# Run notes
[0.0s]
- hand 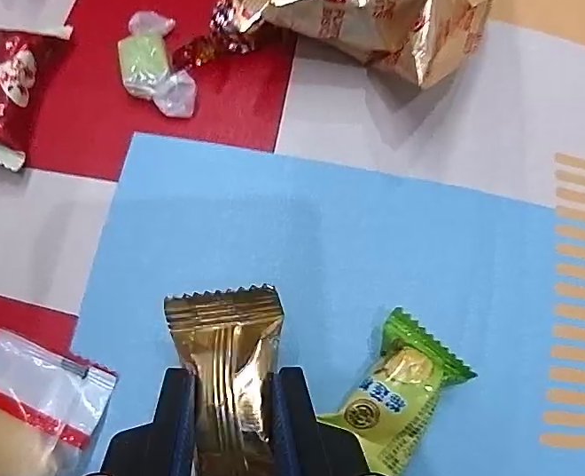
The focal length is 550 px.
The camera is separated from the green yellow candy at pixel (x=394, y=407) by 5.5 inches.
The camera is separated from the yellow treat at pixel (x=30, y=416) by 5.5 inches.
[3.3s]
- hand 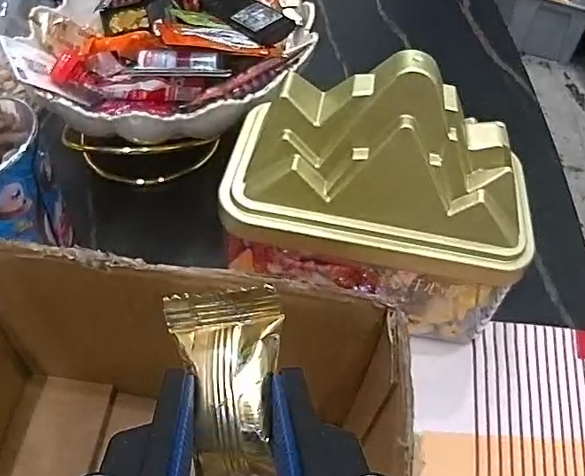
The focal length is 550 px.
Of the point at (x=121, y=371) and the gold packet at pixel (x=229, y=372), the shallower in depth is the gold packet at pixel (x=229, y=372).
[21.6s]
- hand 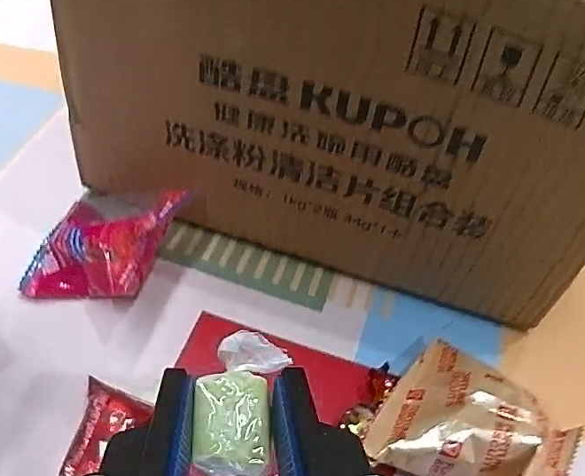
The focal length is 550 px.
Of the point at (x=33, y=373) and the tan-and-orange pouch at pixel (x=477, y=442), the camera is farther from the point at (x=33, y=373).
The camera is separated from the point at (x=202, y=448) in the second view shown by 4.6 inches.
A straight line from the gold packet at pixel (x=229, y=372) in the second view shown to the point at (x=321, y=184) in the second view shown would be 8.6 inches long.
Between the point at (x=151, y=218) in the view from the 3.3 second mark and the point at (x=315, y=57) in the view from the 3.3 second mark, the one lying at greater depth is the point at (x=315, y=57) in the view from the 3.3 second mark.
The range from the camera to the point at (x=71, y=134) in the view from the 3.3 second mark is 17.3 inches.
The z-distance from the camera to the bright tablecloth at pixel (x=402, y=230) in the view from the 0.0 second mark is 6.8 inches.
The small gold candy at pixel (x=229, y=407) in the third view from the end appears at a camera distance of 4.5 inches.
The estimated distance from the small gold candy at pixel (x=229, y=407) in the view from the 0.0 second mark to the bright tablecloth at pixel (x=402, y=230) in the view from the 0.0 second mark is 3.3 inches.
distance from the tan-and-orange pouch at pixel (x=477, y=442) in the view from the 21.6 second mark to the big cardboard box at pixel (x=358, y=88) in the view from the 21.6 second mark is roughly 4.8 inches
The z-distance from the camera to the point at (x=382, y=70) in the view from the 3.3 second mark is 12.3 inches.
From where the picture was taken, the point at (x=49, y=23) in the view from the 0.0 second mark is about 7.8 inches away.
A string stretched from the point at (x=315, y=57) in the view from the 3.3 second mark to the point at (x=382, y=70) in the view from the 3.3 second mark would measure 13.7 inches.
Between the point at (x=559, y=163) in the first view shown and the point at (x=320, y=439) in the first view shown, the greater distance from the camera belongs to the point at (x=559, y=163) in the first view shown.
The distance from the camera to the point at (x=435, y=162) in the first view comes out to 7.1 inches.
